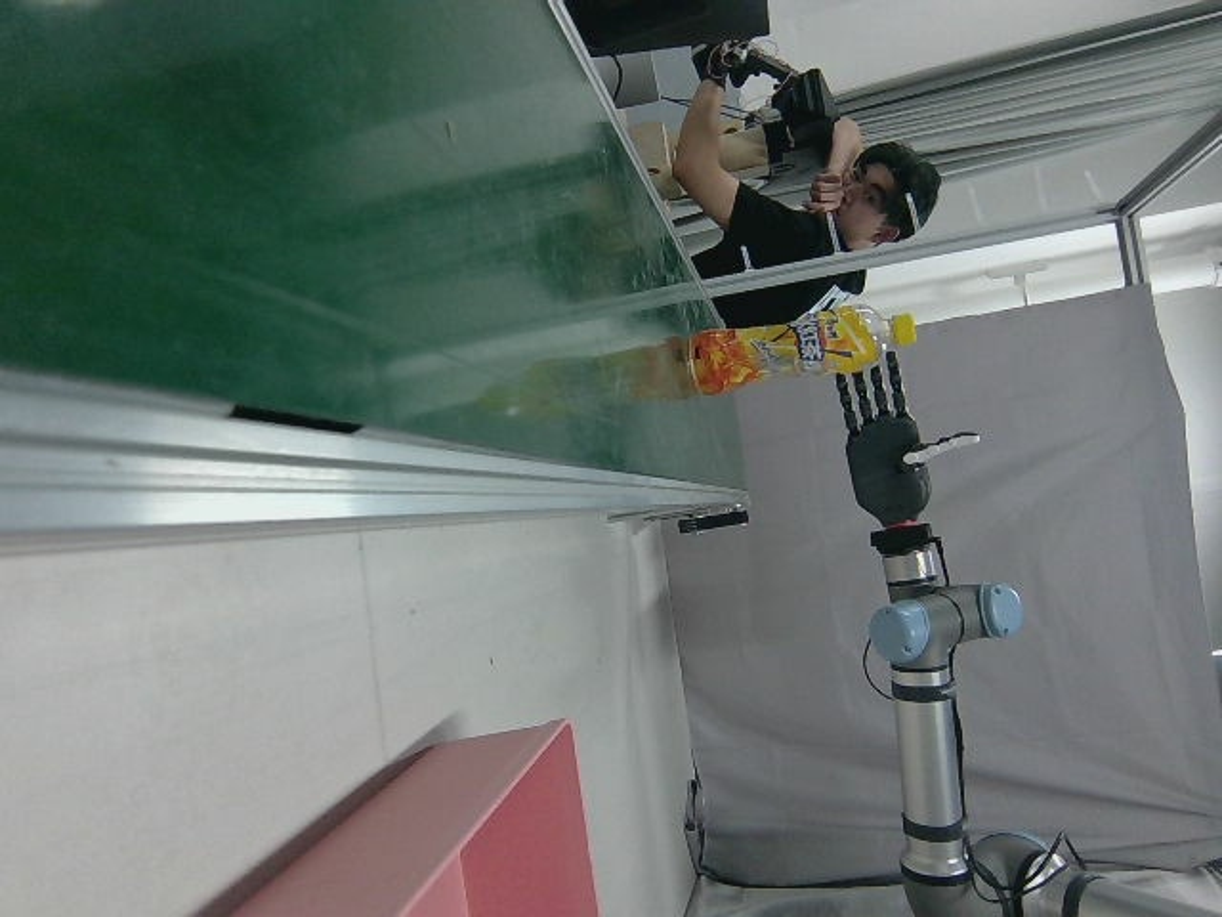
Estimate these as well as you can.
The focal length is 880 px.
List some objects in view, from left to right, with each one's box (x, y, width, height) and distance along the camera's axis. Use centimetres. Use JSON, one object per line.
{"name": "pink box", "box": [235, 720, 365, 197], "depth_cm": 66.6}
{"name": "gray curtain", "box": [666, 287, 556, 599], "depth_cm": 154.5}

